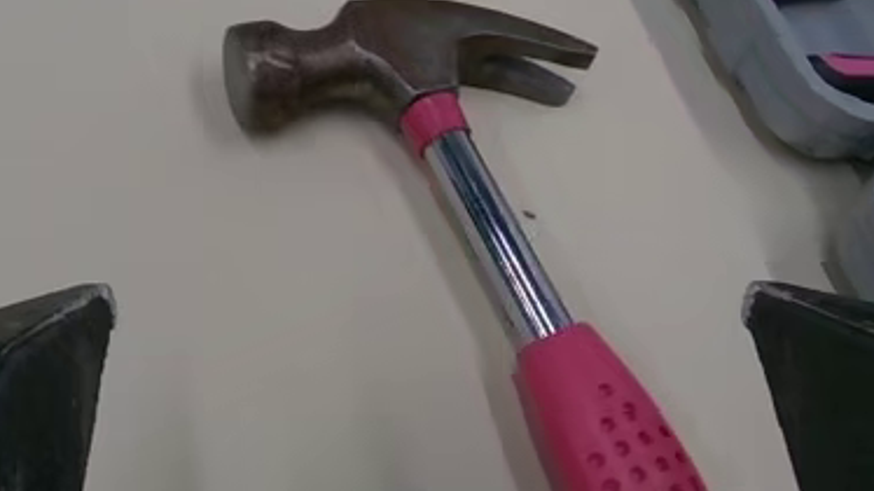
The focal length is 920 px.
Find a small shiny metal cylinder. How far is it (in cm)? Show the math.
Pixel: (522, 288)
Endpoints: (444, 134), (545, 335)
Size in the image = √((545 - 444)² + (335 - 134)²) = 225 px
Real size ≈ 4.3 cm
Depth = focal length · real size / size in the image = 920 · 4.3 / 225 = 17.6 cm
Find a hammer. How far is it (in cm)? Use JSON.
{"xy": [391, 59], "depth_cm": 17.9}
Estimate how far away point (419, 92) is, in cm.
17.8
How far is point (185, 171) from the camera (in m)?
0.172
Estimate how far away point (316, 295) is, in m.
0.164
